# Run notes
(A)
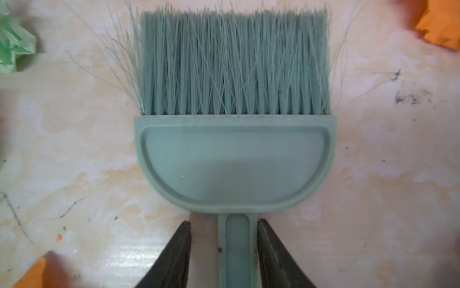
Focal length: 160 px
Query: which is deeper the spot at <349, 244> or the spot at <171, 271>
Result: the spot at <349, 244>
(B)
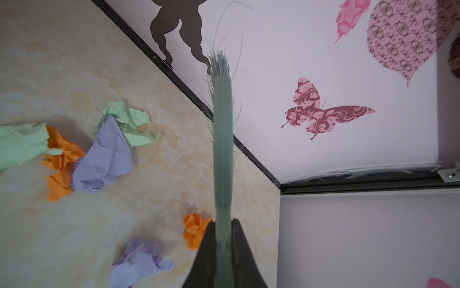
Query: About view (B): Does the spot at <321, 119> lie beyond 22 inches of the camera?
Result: no
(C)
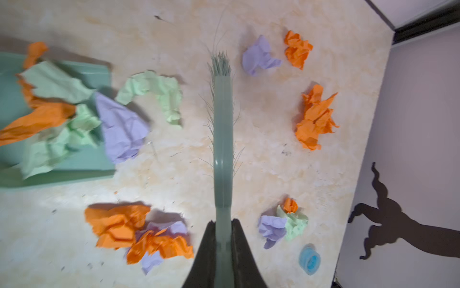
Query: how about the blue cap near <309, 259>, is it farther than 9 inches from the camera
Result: yes
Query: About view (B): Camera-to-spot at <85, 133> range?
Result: 8.4 inches
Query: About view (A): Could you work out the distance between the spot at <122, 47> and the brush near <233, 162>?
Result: 4.1 inches
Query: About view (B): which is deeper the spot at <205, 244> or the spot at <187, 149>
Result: the spot at <187, 149>
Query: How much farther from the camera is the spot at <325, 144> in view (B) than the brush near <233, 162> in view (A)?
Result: 14.1 inches
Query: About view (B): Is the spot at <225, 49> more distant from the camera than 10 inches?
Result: yes
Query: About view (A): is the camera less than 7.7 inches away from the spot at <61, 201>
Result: yes
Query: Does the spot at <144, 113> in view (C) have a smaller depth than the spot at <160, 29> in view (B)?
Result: yes
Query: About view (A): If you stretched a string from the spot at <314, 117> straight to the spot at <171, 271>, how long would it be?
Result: 4.0 inches
